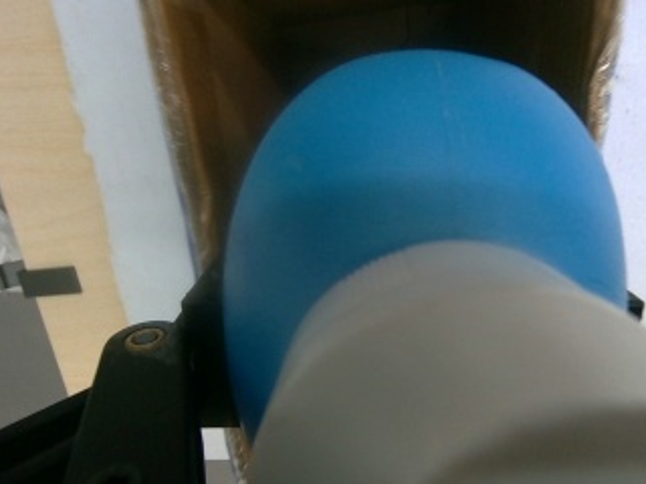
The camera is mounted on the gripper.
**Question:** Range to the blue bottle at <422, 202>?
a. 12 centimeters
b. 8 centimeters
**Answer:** b

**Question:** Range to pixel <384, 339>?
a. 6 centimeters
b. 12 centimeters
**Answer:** a

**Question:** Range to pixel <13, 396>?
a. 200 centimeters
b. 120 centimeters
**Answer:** b

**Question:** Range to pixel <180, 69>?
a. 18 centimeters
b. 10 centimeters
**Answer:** b

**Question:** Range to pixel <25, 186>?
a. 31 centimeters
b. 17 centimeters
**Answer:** a

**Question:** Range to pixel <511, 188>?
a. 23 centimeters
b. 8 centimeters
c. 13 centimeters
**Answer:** b

